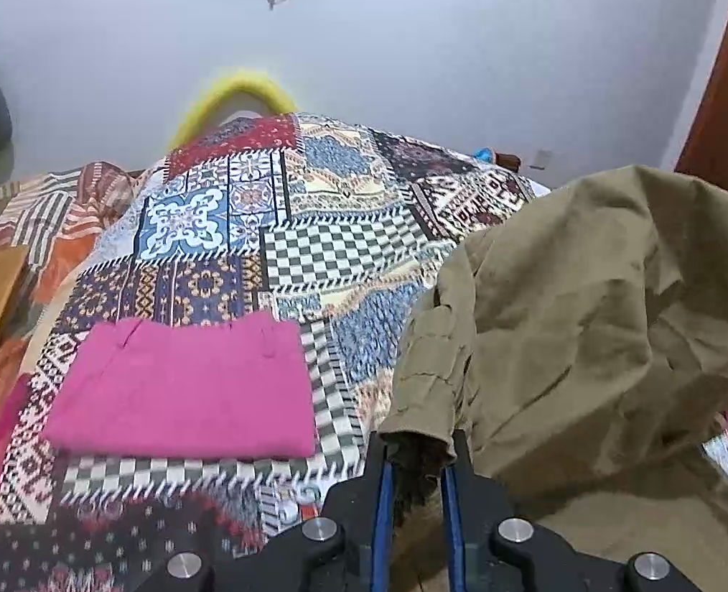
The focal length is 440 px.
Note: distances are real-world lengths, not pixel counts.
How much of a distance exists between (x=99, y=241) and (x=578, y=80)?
1.839 metres

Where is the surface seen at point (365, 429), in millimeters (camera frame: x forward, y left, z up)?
(351, 0, -109)

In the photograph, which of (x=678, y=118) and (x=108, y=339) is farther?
(x=678, y=118)

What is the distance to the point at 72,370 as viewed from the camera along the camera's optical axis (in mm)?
361

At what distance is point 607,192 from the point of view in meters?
0.176

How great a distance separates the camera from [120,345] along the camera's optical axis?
1.271 feet

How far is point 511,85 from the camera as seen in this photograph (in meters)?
1.548

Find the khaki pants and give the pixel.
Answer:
[619, 331]

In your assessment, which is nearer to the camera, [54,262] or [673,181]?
[673,181]

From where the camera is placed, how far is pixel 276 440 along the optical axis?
1.094 feet

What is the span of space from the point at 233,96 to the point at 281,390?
4.163 ft

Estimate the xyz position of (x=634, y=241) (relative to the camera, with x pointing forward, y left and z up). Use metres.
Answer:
(0.165, -0.116, 0.026)

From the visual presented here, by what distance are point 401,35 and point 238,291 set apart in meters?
1.258

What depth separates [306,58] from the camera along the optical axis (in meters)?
1.331

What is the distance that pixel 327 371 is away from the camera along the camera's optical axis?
0.414 meters

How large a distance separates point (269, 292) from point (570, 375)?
40.4cm

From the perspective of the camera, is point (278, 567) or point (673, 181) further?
point (673, 181)

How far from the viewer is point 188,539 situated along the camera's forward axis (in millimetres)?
245
